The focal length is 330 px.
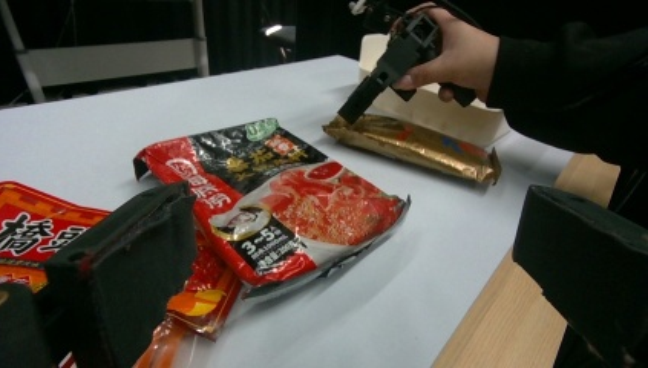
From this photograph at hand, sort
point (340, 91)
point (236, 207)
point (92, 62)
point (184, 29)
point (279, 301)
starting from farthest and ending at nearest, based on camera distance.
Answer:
point (184, 29)
point (92, 62)
point (340, 91)
point (236, 207)
point (279, 301)

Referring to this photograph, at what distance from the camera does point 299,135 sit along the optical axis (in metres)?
0.400

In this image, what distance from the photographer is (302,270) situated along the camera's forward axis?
0.181m

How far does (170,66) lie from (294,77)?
57.08 inches

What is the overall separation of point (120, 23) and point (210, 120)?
1.733m

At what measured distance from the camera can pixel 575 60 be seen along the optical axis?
291 millimetres

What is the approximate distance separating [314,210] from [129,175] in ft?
0.617

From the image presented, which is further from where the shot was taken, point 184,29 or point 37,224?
point 184,29

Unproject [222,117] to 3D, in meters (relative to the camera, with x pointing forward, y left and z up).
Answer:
(0.420, 0.128, 0.085)

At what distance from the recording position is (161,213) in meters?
0.072

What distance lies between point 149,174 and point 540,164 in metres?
0.435

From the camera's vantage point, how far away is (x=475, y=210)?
309 millimetres

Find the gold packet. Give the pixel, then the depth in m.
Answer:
(426, 144), 0.358 m

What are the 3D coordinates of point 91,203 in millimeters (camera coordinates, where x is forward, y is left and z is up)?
(261, 186, -15)

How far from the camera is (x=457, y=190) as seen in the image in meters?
0.334

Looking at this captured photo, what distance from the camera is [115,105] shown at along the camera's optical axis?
0.418 m

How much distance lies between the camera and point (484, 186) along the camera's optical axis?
348 mm
